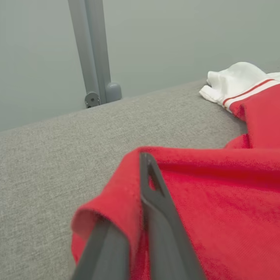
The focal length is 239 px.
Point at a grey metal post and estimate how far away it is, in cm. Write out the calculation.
Pixel: (93, 43)
Edge pixels: (76, 43), (106, 38)
Apparent size = √((106 − 76)² + (43 − 38)²) = 30 px
Real size ≈ 7.0 cm
Distance = focal length × real size ÷ apparent size = 239 × 7.0 ÷ 30 = 55.8 cm
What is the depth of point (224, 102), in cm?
25.4
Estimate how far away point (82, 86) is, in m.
0.563
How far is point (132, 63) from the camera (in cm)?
59.9
